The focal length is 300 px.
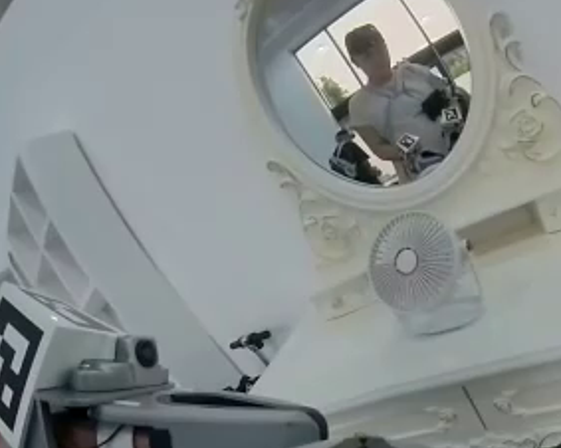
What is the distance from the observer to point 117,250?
119.0cm

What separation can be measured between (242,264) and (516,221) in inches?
31.36

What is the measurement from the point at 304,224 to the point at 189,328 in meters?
0.746

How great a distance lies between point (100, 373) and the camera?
14.4 cm

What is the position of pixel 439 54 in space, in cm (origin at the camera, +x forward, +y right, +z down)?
(55.8, 30.4, -37.5)

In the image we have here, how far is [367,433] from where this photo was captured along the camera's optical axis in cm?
40.1

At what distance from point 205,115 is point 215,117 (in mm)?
39

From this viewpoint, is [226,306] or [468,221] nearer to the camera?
[468,221]

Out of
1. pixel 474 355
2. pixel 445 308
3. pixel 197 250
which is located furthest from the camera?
pixel 197 250

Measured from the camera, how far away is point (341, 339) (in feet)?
1.895

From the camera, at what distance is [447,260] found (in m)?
0.339

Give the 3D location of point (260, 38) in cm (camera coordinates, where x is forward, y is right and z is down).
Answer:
(72.9, -6.6, -45.1)

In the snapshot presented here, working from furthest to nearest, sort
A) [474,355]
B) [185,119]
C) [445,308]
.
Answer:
[185,119]
[445,308]
[474,355]

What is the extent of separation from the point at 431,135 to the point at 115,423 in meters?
0.695

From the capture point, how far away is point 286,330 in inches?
38.66

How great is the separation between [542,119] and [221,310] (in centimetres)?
114.4

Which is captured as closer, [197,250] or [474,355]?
[474,355]

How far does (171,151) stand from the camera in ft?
3.353

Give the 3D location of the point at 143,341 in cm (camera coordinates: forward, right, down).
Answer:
(18.0, -8.8, 6.9)

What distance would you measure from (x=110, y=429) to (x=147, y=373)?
0.055 meters

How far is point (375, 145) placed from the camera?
0.689 meters

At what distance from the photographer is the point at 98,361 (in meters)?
0.162

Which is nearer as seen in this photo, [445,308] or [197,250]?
[445,308]
